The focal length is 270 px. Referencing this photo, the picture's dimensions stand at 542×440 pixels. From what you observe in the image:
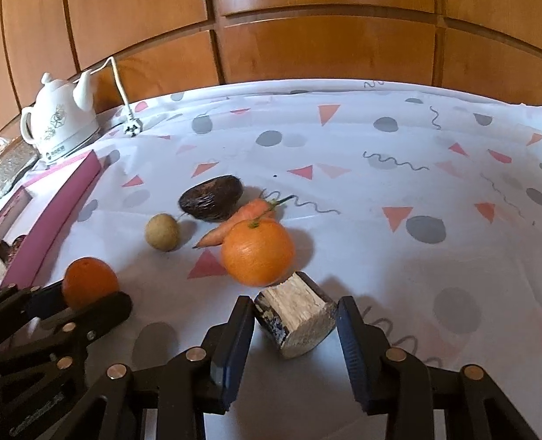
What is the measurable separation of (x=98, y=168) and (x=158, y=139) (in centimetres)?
9.3

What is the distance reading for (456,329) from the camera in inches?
4.11

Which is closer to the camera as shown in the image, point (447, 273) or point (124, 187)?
point (447, 273)

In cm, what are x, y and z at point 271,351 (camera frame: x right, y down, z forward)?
(0.0, 6.1, 11.6)

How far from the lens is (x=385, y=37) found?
33.5 centimetres

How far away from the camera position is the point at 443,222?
0.539 feet

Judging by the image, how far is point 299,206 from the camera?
0.198 meters

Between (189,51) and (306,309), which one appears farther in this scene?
(189,51)

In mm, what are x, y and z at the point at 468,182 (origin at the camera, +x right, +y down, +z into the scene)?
(179, -36, 197)

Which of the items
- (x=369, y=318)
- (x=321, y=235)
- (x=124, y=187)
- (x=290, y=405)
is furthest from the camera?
(x=124, y=187)

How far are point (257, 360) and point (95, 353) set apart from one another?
0.096 meters

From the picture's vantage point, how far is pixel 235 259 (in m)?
0.138

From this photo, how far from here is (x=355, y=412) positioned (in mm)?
86

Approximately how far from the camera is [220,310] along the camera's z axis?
0.137 metres

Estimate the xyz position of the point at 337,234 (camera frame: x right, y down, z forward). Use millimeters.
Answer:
(43, 9, 171)

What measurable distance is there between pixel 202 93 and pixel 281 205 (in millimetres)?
336

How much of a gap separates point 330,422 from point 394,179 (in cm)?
19.3

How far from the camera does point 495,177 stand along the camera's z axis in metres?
0.199

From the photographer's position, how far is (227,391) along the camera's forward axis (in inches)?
2.61

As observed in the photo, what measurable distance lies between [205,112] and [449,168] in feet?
1.157

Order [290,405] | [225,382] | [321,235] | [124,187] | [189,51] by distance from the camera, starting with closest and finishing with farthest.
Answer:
[225,382]
[290,405]
[321,235]
[124,187]
[189,51]

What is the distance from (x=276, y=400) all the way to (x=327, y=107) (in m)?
0.289

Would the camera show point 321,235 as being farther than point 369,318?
Yes
